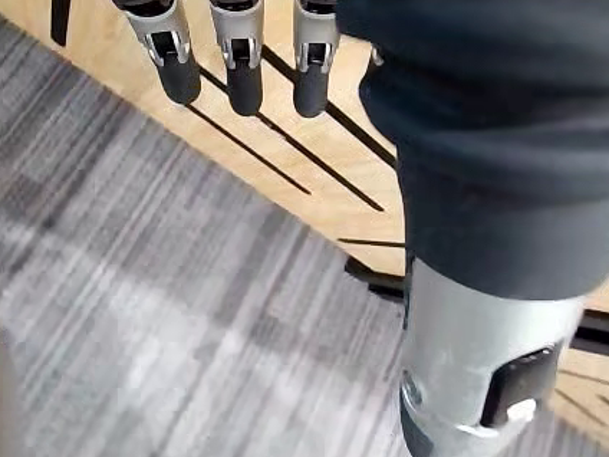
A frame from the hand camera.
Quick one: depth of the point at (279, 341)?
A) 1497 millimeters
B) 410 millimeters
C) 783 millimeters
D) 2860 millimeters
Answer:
C) 783 millimeters
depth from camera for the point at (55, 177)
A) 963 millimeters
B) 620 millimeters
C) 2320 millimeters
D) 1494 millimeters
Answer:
B) 620 millimeters
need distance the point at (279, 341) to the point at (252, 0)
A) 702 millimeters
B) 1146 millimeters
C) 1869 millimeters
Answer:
A) 702 millimeters
